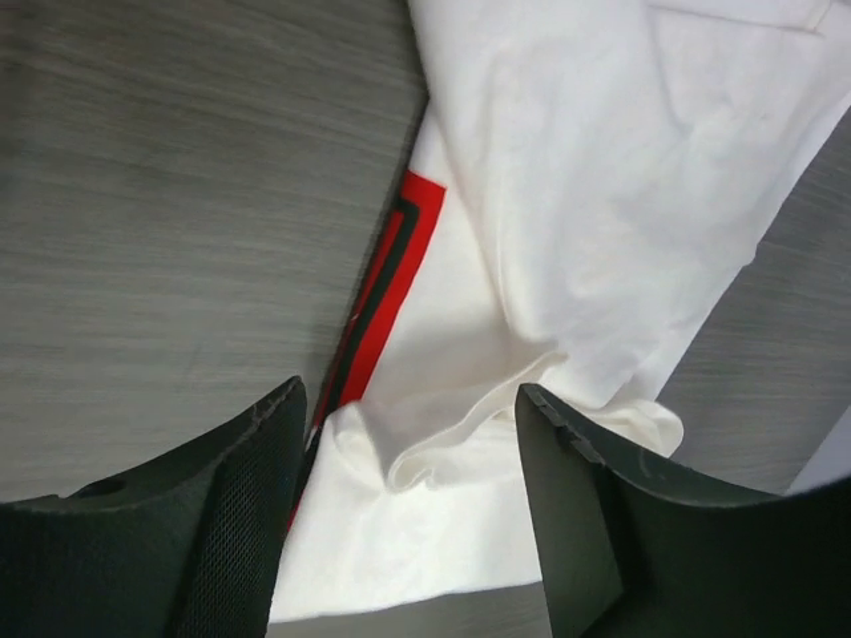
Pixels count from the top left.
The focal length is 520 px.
TCP lateral offset to the cloth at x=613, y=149: Right 0.096 meters.
the cloth z distance from camera: 0.254 meters.
